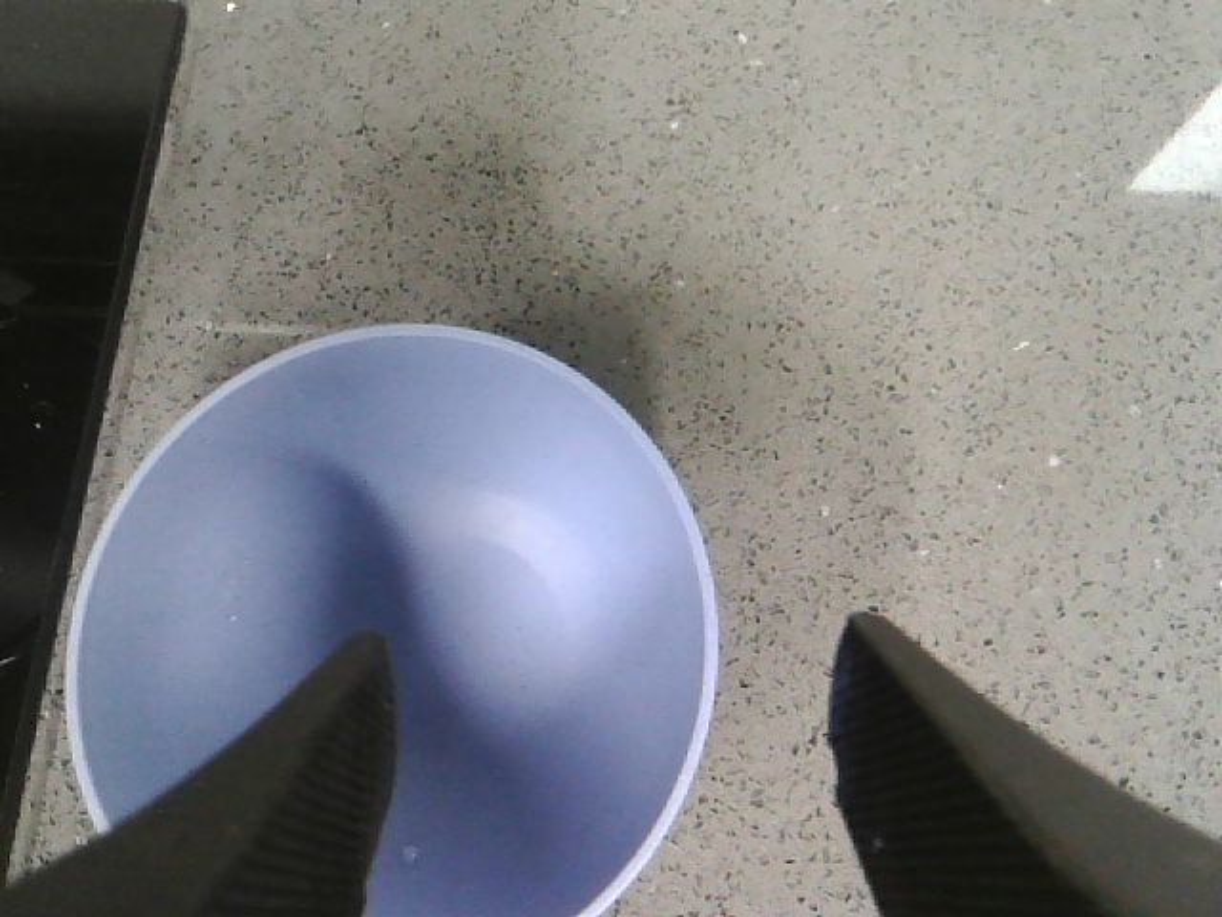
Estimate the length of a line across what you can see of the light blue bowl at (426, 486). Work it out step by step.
True size ~ 14.9 cm
Edge pixels: (108, 520), (709, 716)
Size in pixels = sqrt((709 - 108)**2 + (716 - 520)**2) = 632 px
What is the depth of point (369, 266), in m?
0.317
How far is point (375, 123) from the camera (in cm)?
33.2
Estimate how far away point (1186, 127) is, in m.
0.316
